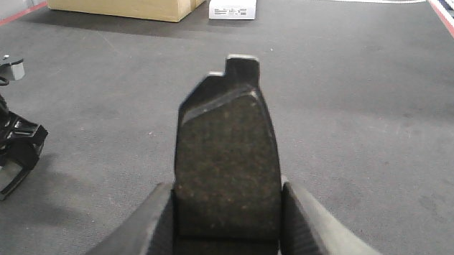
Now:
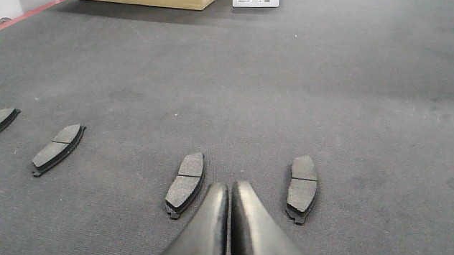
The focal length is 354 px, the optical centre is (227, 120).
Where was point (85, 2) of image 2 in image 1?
[56, 12]
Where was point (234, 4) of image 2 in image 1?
[210, 16]
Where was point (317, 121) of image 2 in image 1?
[293, 139]
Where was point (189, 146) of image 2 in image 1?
[164, 166]
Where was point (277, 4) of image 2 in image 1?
[253, 17]
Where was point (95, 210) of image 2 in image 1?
[64, 239]
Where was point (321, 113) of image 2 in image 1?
[297, 130]
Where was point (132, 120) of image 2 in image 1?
[105, 139]
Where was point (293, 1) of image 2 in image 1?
[269, 14]
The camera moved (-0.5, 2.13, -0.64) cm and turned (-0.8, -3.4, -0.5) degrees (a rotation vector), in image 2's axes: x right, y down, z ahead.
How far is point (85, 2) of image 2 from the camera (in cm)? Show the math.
Same point in image 1: (56, 12)
Lens distortion: small
Corrected for the turn = (56, 12) rotated by (0.8, 3.4, 0.5) degrees = (81, 8)
Shift in y = 8 - 2 = 6 px, too small to triangulate
Depth by eye ≈ 116.7 cm
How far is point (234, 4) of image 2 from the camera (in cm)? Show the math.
Same point in image 1: (210, 16)
Lens distortion: small
Corrected for the turn = (210, 16) rotated by (0.8, 3.4, 0.5) degrees = (232, 11)
Shift in y = 11 - 4 = 7 px, too small to triangulate
Depth by eye ≈ 107.2 cm
